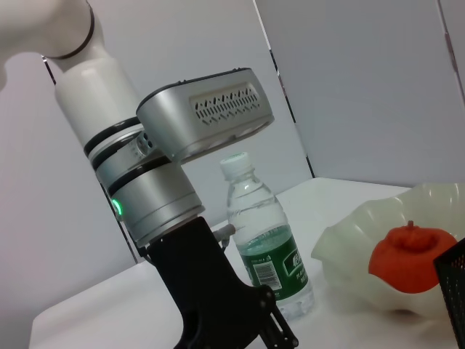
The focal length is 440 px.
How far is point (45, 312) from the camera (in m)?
0.758
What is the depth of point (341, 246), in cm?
48.4
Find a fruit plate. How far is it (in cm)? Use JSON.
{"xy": [344, 246], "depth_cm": 48.6}
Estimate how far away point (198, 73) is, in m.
0.854
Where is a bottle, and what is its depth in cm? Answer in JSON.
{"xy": [264, 239], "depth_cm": 44.0}
